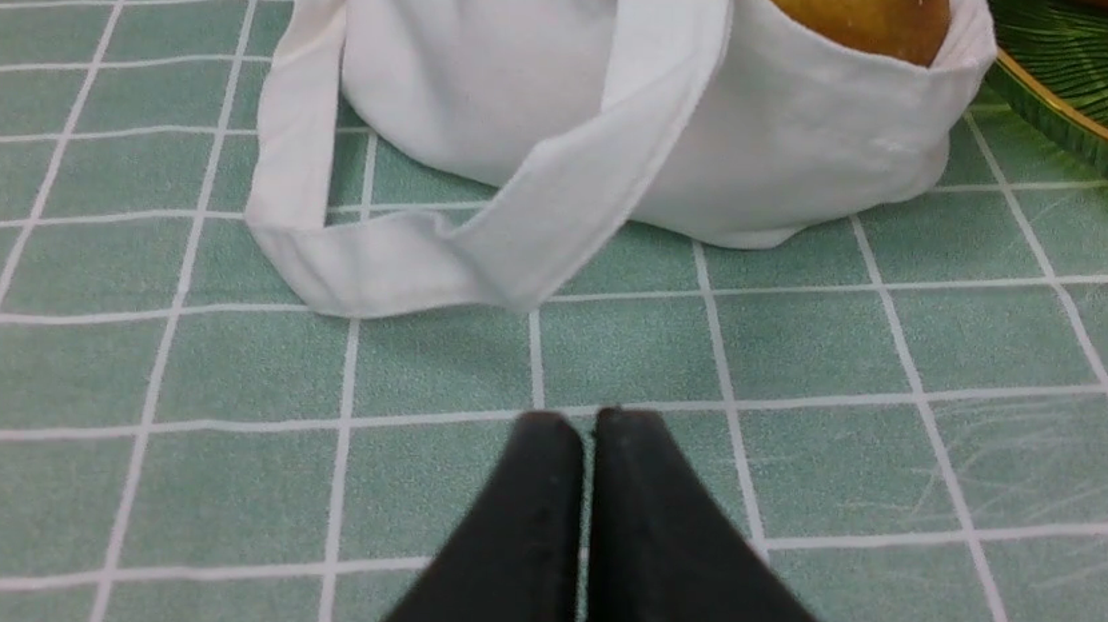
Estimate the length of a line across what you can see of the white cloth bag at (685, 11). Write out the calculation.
Actual span ≈ 20.6 cm
Endpoints: (293, 11), (988, 11)
Span in pixels = 988 - 293 = 695 px
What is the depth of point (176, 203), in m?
0.351
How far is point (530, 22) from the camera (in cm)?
31.0
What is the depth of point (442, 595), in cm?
8.2
